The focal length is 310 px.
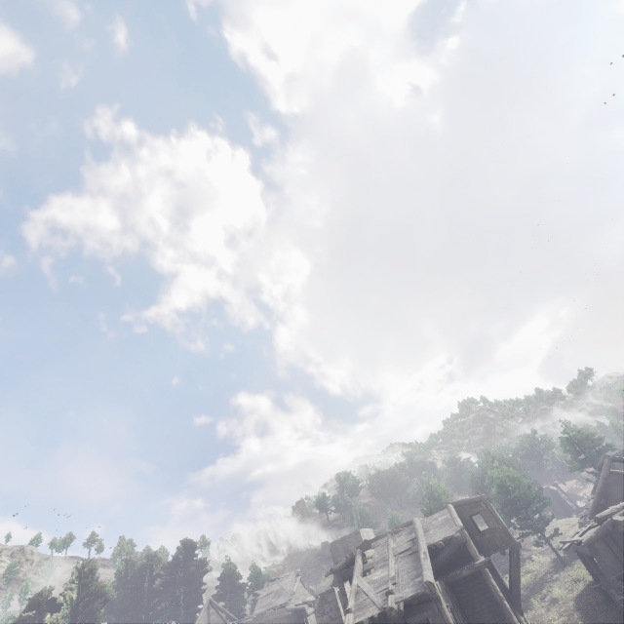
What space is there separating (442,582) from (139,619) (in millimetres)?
57168

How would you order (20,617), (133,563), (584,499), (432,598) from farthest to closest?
1. (133,563)
2. (584,499)
3. (20,617)
4. (432,598)

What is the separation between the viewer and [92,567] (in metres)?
36.8

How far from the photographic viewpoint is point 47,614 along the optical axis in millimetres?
31703

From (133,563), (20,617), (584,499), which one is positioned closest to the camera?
(20,617)

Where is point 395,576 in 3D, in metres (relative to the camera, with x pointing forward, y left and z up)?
(17.11, -4.57, -14.52)

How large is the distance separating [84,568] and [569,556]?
2091 inches

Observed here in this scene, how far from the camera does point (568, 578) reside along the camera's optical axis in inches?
1043

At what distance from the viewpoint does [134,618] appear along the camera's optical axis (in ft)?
168

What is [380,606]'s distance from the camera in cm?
1571

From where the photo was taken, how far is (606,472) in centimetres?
2484

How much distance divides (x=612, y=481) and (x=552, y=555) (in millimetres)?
13452

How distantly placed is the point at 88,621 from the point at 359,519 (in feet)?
127

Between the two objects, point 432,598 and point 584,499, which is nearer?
point 432,598

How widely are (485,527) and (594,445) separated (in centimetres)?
3086

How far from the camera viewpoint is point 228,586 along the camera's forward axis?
68312 mm

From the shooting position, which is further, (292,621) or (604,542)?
(292,621)

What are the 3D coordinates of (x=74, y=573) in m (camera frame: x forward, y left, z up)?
(35.53, 27.04, -29.81)

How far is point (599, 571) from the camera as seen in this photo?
20.7 meters

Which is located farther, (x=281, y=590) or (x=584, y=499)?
(x=584, y=499)

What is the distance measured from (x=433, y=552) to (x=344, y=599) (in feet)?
22.5

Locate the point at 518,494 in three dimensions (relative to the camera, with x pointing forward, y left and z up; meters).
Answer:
(33.03, -21.83, -19.35)

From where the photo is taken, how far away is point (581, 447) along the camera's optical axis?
39.5 meters
